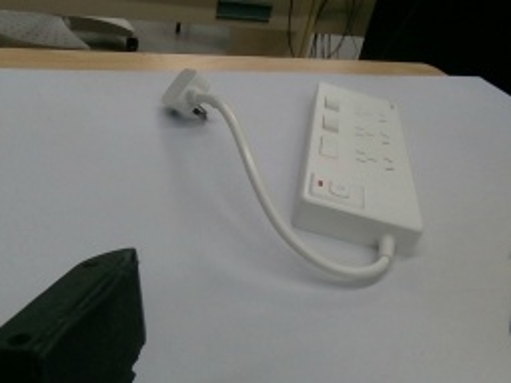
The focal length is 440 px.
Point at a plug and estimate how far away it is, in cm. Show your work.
Position in the image: (189, 85)
Opposite edges: (180, 114), (199, 76)
Span in pixels = sqrt((199 - 180)^2 + (114 - 76)^2) = 42 px
Actual span ≈ 3.3 cm
Distance = focal length * actual span / span in pixels = 440 * 3.3 / 42 = 34.6 cm
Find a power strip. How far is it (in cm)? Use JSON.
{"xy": [357, 197], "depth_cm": 29.8}
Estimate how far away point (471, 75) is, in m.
1.247
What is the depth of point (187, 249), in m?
0.258
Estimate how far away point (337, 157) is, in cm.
33.2
